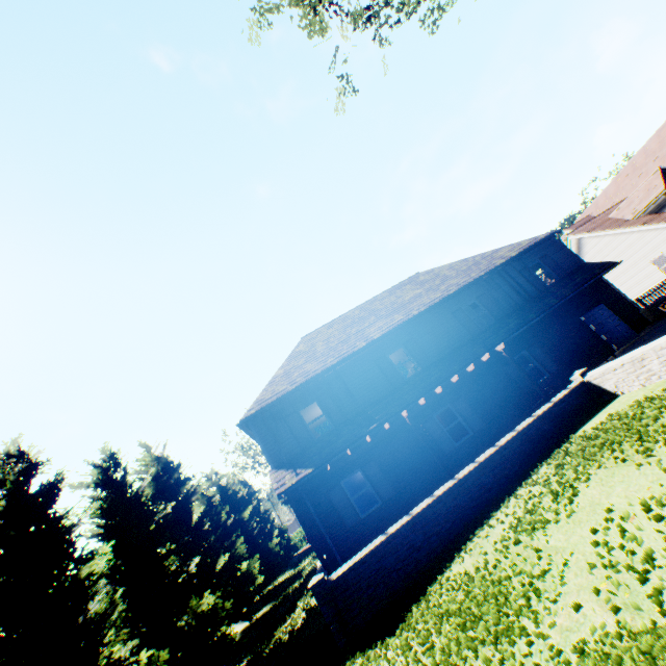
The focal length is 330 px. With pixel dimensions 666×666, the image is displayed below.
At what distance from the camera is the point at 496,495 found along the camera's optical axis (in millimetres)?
9039

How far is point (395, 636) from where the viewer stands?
22.4ft

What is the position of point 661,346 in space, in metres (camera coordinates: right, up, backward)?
(8.05, -0.32, -8.16)

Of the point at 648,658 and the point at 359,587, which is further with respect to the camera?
the point at 359,587

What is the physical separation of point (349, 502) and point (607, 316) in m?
15.8

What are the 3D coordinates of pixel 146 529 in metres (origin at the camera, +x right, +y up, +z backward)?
(-7.99, -8.39, -14.24)

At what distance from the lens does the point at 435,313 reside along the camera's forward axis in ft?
57.1

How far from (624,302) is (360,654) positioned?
806 inches

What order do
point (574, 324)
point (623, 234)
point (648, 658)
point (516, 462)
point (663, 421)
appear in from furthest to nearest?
point (623, 234), point (574, 324), point (516, 462), point (663, 421), point (648, 658)

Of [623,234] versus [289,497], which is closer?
[289,497]

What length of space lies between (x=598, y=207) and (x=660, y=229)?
18.0m

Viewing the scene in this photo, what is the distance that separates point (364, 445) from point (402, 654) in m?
5.63

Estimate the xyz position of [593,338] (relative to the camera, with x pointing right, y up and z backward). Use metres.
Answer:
(13.26, -0.29, -16.94)

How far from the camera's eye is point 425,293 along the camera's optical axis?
1947cm

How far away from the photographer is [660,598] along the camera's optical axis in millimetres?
3393

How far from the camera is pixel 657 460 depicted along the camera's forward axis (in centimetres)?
541

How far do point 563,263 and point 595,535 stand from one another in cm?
1820

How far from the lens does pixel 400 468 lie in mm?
14008

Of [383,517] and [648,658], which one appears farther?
[383,517]

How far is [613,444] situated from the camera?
6.88 m

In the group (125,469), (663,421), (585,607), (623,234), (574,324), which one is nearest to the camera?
(585,607)

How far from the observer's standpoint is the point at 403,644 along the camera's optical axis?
6.32m

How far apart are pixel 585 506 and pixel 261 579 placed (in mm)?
25379
